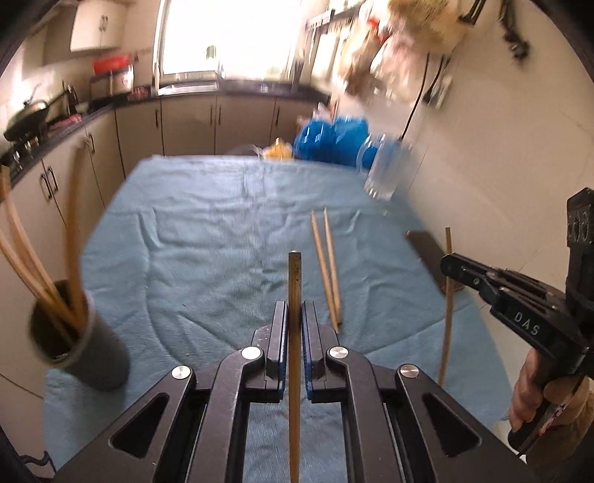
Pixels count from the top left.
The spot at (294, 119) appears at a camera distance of 131.7 cm.
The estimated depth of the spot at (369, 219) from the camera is 46.4 cm.
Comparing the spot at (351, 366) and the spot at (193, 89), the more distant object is the spot at (193, 89).
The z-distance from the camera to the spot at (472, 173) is 43.5 cm.
